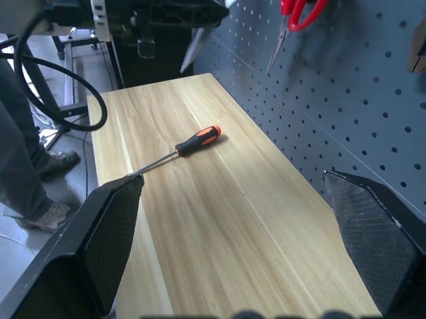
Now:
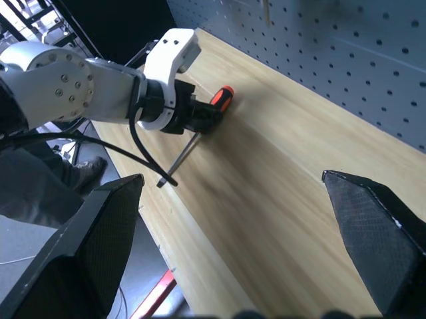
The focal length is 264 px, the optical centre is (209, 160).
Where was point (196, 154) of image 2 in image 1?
[168, 167]
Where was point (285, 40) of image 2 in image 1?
[272, 105]
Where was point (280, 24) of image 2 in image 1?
[271, 92]
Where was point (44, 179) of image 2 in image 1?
[14, 150]
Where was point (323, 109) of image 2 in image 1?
[283, 167]
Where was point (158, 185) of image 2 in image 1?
hidden
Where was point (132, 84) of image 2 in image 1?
moved
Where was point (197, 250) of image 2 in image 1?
[138, 244]
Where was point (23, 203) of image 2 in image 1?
out of view
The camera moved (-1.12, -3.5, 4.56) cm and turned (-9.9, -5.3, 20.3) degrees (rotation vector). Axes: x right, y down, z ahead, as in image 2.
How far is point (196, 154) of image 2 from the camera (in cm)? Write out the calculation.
Same point in image 1: (168, 167)
Lens distortion: small
Corrected for the turn = (168, 167) rotated by (9.9, 5.3, -20.3) degrees = (189, 132)
Parallax in y = 132 − 154 = -22 px
Pixels from centre = 132 − 160 = -28 px
Depth = (focal length × move down − pixels from centre × move ahead) ÷ parallax = (264 × (-3.5) − (-28) × 4.56) ÷ (-22) = (-924 − (-127.68)) ÷ (-22) = -796.32 ÷ (-22) = 36.2 cm
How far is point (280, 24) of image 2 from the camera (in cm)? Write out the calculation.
Same point in image 1: (271, 92)
Lens distortion: small
Corrected for the turn = (271, 92) rotated by (9.9, 5.3, -20.3) degrees = (263, 15)
Parallax in x = 263 − 280 = -17 px
Pixels from centre = 263 − 209 = 54 px
Depth = (focal length × move right − pixels from centre × move ahead) ÷ parallax = (264 × (-1.12) − 54 × 4.56) ÷ (-17) = (-295.68 − 246.24) ÷ (-17) = -541.92 ÷ (-17) = 31.9 cm
